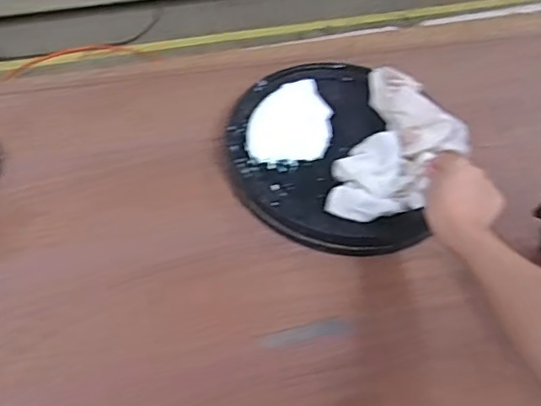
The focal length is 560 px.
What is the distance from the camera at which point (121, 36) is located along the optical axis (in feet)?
7.528

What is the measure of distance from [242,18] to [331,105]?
74.16 inches

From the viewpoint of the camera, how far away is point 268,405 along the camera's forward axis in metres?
0.558

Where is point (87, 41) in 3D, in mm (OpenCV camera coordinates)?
(-737, -649, 2234)

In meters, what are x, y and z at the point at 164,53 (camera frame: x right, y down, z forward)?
(-0.422, -0.597, 2.217)

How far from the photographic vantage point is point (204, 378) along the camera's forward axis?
57.5 centimetres

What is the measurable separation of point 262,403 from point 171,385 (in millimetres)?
95

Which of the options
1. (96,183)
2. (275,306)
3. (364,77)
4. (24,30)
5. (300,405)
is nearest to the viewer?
(300,405)

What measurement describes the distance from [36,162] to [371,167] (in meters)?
0.435

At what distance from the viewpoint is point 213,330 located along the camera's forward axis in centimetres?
60.8

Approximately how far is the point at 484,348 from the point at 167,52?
6.282 ft

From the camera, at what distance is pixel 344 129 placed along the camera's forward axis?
0.771 m

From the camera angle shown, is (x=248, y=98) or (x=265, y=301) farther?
(x=248, y=98)

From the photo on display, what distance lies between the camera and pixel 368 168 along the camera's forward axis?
68.2cm

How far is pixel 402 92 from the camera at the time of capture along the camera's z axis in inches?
30.54

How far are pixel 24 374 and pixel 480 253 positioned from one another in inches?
18.14

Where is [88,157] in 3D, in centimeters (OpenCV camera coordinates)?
(-24.7, -6.1, 75.3)

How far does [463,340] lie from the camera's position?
0.593 meters

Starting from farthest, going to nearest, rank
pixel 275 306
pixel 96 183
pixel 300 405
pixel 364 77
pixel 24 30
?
pixel 24 30 → pixel 364 77 → pixel 96 183 → pixel 275 306 → pixel 300 405

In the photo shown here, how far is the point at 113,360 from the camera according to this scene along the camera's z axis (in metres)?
0.579

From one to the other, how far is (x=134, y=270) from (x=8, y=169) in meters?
0.227

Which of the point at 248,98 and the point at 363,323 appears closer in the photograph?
the point at 363,323

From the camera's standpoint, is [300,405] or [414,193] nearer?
[300,405]
